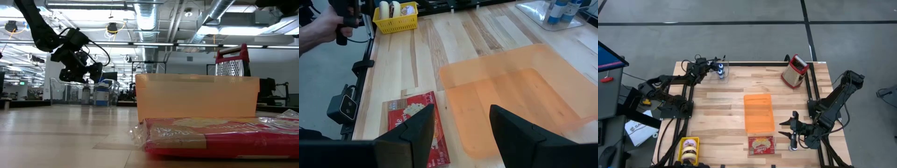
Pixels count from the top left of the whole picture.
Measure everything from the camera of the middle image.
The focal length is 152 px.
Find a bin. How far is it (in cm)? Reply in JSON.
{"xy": [518, 102], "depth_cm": 32.7}
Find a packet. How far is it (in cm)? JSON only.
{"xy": [440, 149], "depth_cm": 26.2}
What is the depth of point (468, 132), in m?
0.293
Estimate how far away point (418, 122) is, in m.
0.076
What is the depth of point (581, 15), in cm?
52.6
